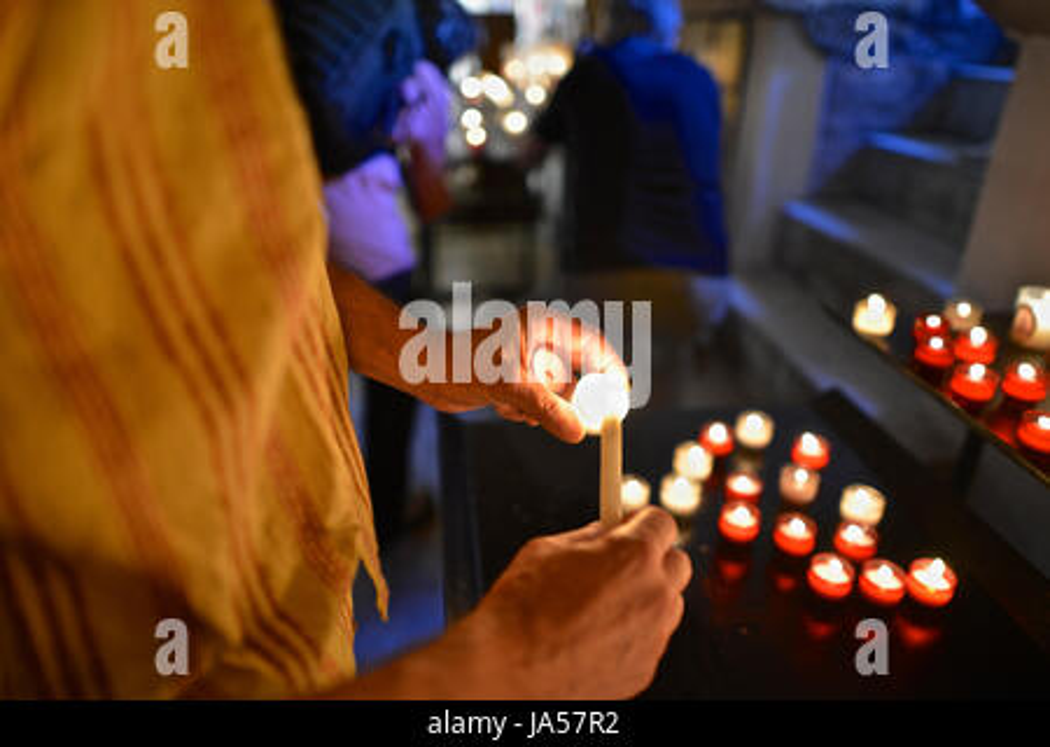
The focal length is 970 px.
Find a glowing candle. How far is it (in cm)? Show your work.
Pixel: (607, 423)
Edges: (598, 374), (614, 524)
Size in pixels = √((614 − 598)² + (524 − 374)²) = 151 px
Actual size ≈ 9.0 cm
Distance = focal length × actual size / size in pixels = 970 × 9.0 / 151 = 57.8 cm
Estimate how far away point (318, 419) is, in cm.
49.4
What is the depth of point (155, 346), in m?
0.421
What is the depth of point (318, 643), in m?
0.485
